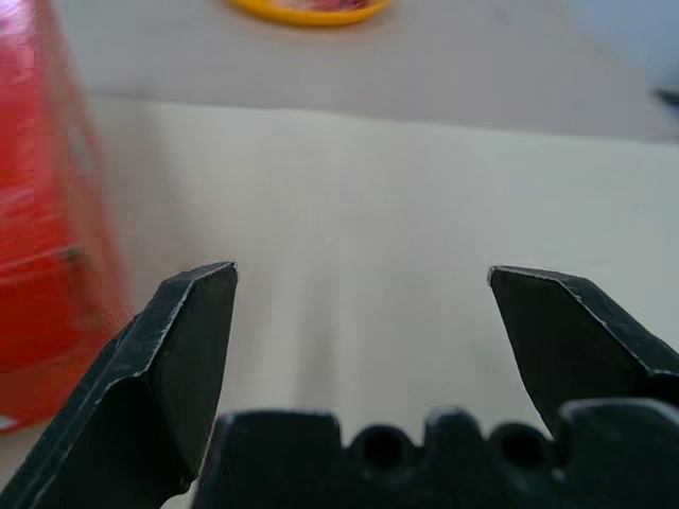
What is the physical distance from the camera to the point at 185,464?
0.214 ft

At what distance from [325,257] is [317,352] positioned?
5.0 cm

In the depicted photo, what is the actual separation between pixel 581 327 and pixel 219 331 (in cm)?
6.8

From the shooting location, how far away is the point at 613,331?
0.064m

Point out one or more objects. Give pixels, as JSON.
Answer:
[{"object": "shoebox", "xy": [41, 213]}]

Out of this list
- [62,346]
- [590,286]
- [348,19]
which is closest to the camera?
[590,286]

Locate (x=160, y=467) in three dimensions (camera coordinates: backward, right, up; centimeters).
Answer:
(-6.3, -2.7, -3.3)

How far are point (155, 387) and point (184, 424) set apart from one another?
11 millimetres

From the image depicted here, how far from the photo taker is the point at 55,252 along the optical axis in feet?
0.303

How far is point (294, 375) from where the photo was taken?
16.2 cm

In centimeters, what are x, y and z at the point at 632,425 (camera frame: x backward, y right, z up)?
(-5.0, 3.6, -2.1)

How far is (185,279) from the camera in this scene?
77mm

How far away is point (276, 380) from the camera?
0.160m

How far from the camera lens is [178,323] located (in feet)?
0.218

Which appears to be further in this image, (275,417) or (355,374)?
(355,374)

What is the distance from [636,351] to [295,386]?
0.395 feet

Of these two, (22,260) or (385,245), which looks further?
(385,245)

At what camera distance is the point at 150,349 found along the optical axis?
0.061m
